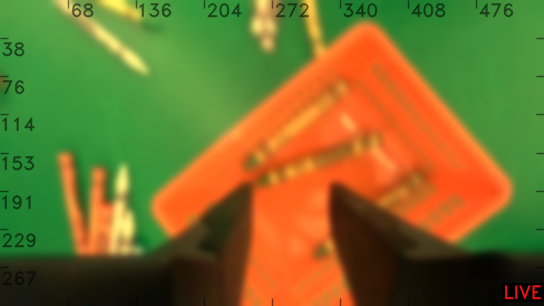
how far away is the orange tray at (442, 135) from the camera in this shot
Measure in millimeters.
142
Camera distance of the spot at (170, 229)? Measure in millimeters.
149
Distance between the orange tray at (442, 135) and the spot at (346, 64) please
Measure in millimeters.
63
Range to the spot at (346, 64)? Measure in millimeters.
154
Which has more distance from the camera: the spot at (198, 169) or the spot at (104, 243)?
spot at (104, 243)
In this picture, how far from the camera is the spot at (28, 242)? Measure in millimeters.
223
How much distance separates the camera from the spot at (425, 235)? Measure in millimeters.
67
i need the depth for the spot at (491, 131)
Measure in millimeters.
183
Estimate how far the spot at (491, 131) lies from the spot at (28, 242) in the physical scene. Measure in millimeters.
358
